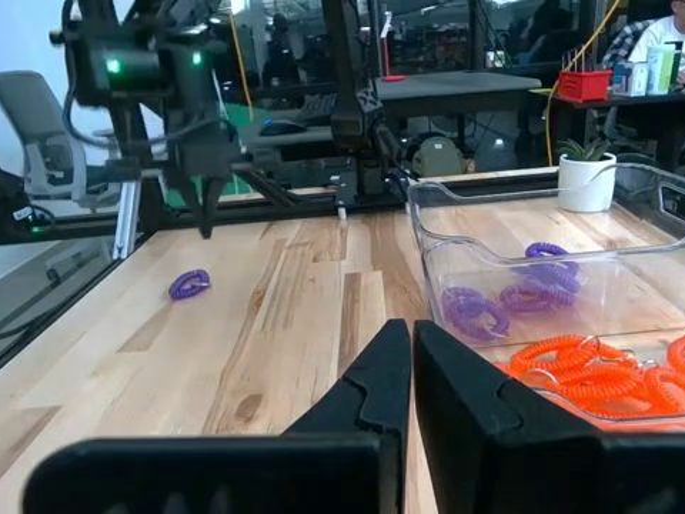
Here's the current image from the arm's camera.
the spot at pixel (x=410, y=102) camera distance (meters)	1.152
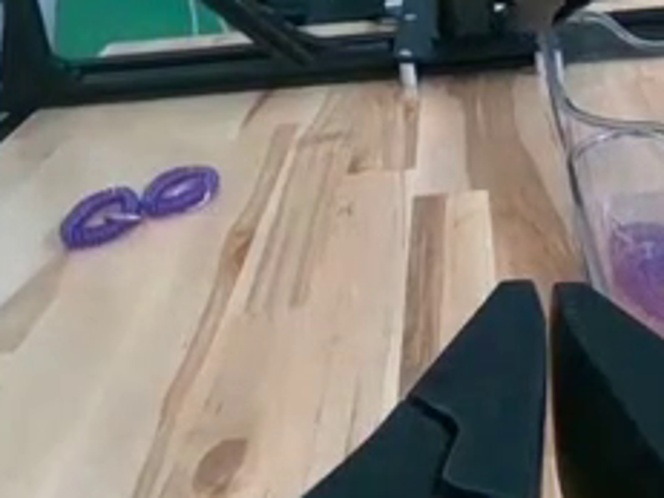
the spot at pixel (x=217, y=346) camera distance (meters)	0.442
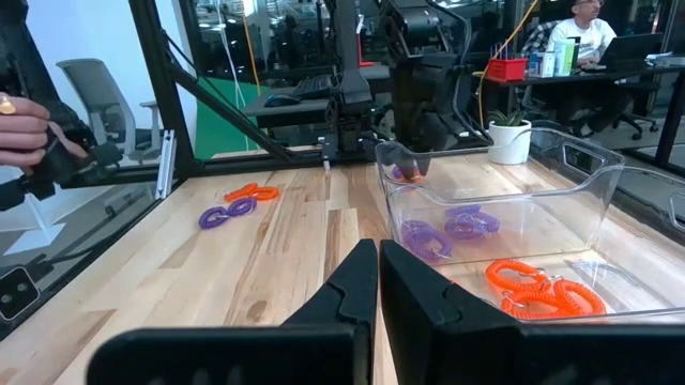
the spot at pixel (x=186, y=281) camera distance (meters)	0.406
